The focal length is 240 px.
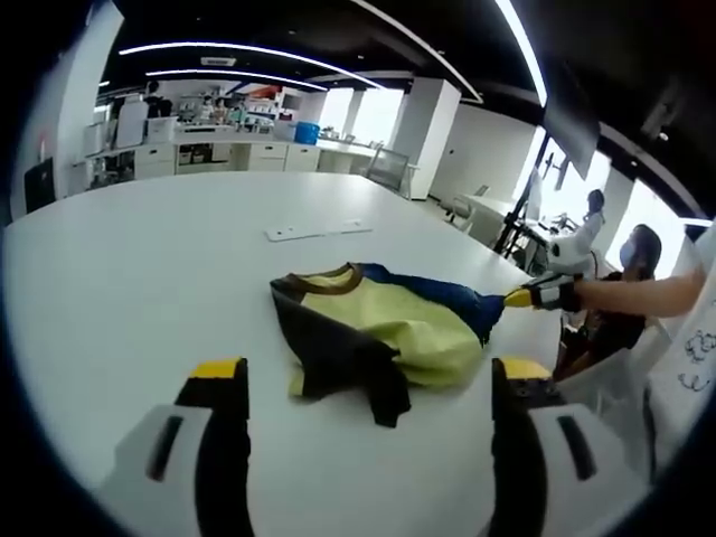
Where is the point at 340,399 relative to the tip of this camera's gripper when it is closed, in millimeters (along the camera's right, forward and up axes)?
(-27, 102, -100)

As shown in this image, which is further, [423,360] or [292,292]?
[292,292]

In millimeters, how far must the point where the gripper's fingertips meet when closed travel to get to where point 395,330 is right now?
143

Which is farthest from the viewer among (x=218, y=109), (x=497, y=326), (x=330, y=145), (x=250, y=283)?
(x=218, y=109)

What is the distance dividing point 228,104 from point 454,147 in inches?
222.23

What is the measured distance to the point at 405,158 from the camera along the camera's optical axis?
2.900 m

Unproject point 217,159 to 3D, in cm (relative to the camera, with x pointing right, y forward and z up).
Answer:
(-299.6, 368.0, 205.4)

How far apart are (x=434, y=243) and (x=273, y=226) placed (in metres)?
0.465

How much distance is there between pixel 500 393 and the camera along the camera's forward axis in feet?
0.266

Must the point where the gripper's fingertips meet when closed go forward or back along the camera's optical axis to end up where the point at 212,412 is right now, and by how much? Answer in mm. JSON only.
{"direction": "back", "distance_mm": 68}

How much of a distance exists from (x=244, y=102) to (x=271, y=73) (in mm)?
1513

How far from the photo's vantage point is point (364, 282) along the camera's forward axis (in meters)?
0.418

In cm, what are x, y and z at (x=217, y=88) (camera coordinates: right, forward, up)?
(-400.6, 400.8, 462.6)

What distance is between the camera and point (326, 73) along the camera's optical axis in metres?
5.141

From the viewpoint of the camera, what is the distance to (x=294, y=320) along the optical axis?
27.7cm

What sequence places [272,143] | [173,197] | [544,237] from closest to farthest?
1. [173,197]
2. [544,237]
3. [272,143]

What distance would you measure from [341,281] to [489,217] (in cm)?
267.3

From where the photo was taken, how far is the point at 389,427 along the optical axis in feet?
0.682

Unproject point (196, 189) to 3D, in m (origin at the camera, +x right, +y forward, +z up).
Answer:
(-0.550, 0.584, 0.233)

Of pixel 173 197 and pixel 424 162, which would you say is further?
pixel 424 162

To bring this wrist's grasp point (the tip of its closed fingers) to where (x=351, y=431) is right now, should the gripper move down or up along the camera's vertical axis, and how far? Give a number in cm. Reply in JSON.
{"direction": "down", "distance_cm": 12.2}

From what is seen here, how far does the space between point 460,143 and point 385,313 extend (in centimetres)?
554.2

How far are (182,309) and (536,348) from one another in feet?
2.098

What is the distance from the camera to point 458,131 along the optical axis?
4606 millimetres

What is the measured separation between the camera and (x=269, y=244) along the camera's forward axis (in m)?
0.449

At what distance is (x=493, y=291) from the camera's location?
0.543m

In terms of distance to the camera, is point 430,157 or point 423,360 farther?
point 430,157
